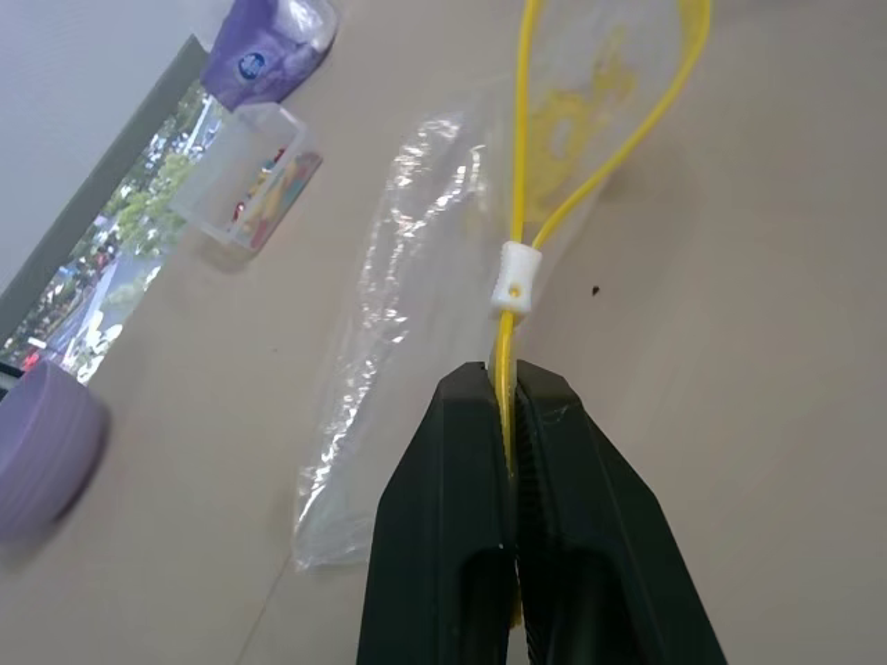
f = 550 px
Lengthwise, the small white slider at (513,294) comes in at around 11 millimetres.
Seen from the camera, the small white slider at (513,294) lies at a depth of 90 millimetres.
